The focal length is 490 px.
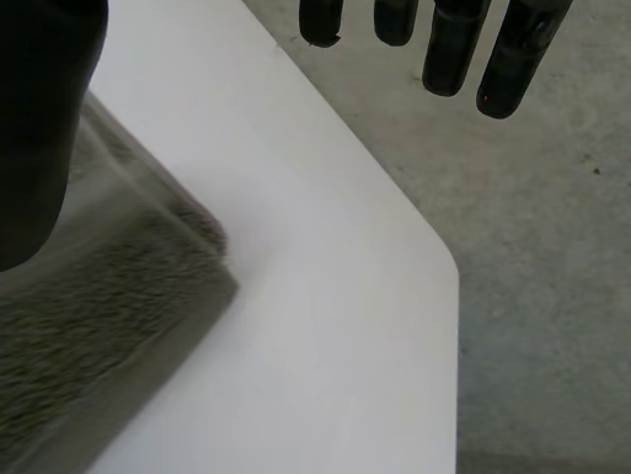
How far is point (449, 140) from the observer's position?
637 mm

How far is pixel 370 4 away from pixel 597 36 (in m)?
0.26

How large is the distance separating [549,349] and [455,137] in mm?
350

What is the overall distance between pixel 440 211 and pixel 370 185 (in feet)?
0.42

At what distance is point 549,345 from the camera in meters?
0.73

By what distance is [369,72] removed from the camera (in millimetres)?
624

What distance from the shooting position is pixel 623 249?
25.04 inches

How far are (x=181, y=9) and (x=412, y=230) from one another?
38.2 centimetres

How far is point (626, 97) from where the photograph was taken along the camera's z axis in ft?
1.84

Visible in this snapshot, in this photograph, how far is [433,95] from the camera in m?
0.62

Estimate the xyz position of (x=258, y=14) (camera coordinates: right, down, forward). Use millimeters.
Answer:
(-75, -294, 623)

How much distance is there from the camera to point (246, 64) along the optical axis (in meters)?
0.54

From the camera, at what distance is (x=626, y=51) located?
540 millimetres

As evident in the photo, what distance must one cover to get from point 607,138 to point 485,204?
162 mm

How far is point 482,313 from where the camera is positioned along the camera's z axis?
0.73 meters

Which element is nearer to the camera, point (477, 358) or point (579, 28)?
point (579, 28)

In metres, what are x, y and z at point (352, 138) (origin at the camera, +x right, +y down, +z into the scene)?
(0.049, -0.132, 0.645)

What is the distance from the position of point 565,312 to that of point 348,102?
0.42 metres

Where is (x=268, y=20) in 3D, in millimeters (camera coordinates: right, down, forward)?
(-62, -286, 624)
